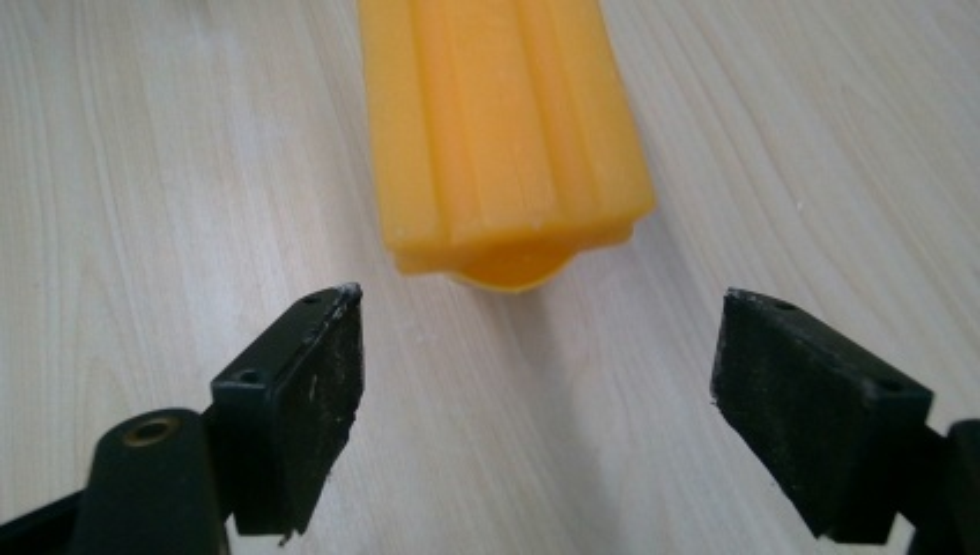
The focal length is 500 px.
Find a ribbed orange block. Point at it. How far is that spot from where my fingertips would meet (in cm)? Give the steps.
Where the fingertips would meet: at (528, 306), depth ~ 11.2 cm
Ribbed orange block: at (511, 179), depth ~ 13.0 cm
Ahead = object depth - fingertip depth = 13.0 - 11.2 = 1.8 cm
Right of the fingertips ~ -0.3 cm
Down from the fingertips ~ -3.2 cm
Total distance = sqrt(ahead**2 + right**2 + down**2) = sqrt(1.8**2 + (-0.3)**2 + (-3.2)**2) = 3.7 cm
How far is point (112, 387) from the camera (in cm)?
19.8
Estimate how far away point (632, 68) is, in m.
0.24
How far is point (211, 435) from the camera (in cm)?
6.5
